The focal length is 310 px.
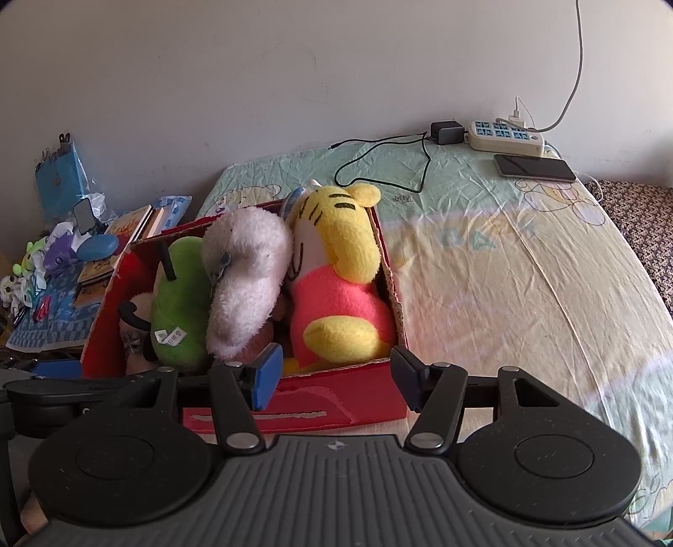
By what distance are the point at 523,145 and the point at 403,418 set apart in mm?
564

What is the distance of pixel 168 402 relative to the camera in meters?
0.066

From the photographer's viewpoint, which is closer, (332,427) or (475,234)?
(332,427)

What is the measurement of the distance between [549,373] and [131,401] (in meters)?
0.346

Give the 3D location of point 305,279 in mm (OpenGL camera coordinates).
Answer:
(-25, -5, -241)

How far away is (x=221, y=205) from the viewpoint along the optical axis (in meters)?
0.585

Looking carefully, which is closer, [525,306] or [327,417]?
[327,417]

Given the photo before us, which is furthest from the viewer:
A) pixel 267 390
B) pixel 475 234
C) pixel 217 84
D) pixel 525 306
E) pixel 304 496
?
pixel 217 84

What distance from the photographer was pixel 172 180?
72.7 centimetres

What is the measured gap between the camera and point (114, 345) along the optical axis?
10.41 inches

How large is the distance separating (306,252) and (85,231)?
730 mm

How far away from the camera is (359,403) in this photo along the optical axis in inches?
8.83

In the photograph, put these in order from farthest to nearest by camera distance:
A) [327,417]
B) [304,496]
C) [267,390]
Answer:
[327,417]
[267,390]
[304,496]

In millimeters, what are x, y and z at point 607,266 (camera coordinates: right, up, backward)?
(384, 9, -325)

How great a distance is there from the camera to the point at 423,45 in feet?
1.641

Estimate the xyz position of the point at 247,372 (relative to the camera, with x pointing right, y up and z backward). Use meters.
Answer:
(-0.029, -0.032, -0.096)

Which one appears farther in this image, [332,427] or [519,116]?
[519,116]

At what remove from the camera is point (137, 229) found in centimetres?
57.0

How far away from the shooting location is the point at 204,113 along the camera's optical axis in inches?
23.85

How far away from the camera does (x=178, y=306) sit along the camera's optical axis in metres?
0.229

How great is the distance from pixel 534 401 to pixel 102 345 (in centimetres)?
34.5

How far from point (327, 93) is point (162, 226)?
45.6 centimetres

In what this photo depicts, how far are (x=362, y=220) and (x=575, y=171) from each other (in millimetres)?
831
